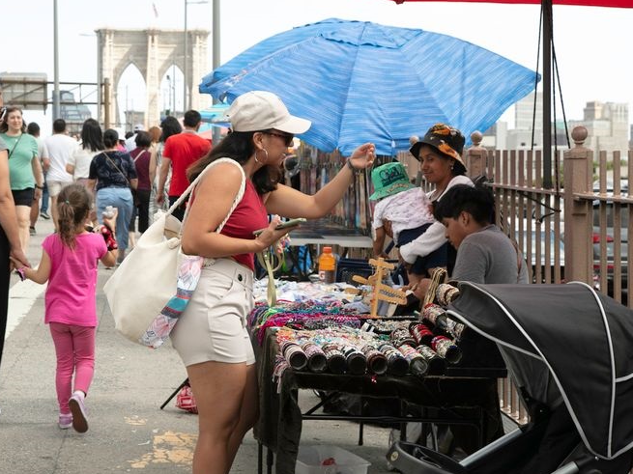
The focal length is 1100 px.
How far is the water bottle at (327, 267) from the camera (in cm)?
846.9
